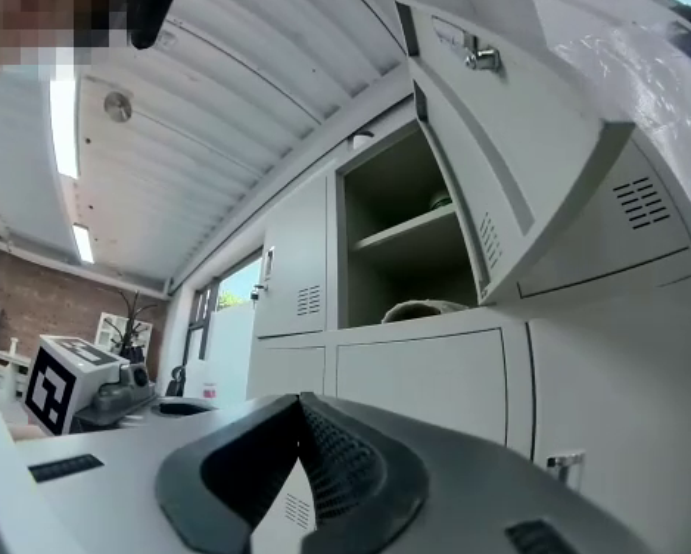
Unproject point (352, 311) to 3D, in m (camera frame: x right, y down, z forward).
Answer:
(0.016, 0.071, 0.459)

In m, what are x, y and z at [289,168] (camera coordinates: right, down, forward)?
(-0.408, -0.843, 1.590)

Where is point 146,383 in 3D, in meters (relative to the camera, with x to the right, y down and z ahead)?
(-0.175, 0.098, 0.139)

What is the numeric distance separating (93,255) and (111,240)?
105.7 centimetres

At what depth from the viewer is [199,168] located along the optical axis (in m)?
1.62

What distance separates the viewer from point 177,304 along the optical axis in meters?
3.23

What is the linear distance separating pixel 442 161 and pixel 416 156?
187 millimetres

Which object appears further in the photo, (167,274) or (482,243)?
(167,274)

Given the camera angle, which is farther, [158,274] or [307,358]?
[158,274]

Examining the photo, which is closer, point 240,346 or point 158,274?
point 240,346

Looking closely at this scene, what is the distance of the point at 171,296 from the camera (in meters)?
3.56

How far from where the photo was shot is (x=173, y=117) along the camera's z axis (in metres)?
1.13

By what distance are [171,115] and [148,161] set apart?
58.8 centimetres

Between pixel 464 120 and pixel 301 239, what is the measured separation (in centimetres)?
44.6

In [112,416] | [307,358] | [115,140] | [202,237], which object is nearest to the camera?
[112,416]

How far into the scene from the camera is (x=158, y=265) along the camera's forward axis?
10.397 feet

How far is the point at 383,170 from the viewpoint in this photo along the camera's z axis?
572mm

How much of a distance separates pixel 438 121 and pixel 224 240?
2579 mm

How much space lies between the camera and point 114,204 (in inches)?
66.80

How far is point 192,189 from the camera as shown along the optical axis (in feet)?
6.00

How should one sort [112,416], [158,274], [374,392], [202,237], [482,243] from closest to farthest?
[112,416] → [482,243] → [374,392] → [202,237] → [158,274]

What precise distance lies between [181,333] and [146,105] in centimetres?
346.2

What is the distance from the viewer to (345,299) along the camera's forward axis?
17.65 inches
